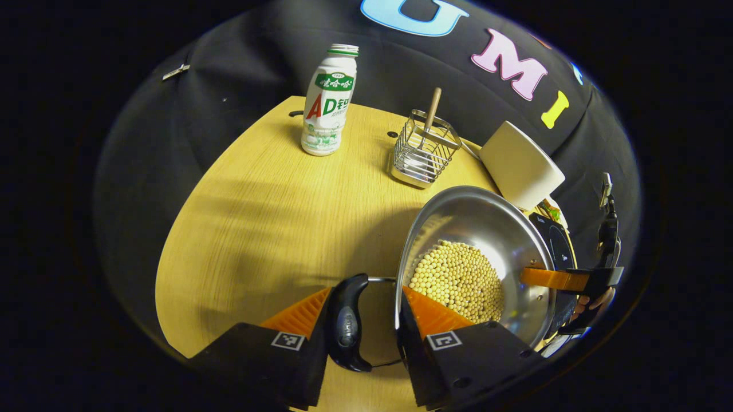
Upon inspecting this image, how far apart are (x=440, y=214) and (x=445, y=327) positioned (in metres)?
0.143

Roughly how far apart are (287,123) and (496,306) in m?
0.493

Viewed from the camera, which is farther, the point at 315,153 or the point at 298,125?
the point at 298,125

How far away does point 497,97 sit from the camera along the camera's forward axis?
413mm

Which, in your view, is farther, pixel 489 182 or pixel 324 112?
pixel 489 182

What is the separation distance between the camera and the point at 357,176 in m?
0.255

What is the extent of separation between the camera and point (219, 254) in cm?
13.0

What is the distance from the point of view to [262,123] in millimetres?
281

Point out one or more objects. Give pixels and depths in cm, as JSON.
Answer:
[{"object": "bean-filled steel pot", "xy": [476, 252], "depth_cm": 21.7}]

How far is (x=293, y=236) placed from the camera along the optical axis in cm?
17.2

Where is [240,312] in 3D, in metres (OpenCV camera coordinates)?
(-0.108, 0.102, 0.107)

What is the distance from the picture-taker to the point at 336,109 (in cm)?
20.2

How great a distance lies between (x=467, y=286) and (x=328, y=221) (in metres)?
0.189

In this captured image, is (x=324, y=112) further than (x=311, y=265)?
Yes

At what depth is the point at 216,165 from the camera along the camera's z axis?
18.8 cm

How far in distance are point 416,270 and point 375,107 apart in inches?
21.81

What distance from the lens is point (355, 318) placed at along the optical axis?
92 mm

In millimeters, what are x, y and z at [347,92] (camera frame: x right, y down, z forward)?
(-23, -169, 189)
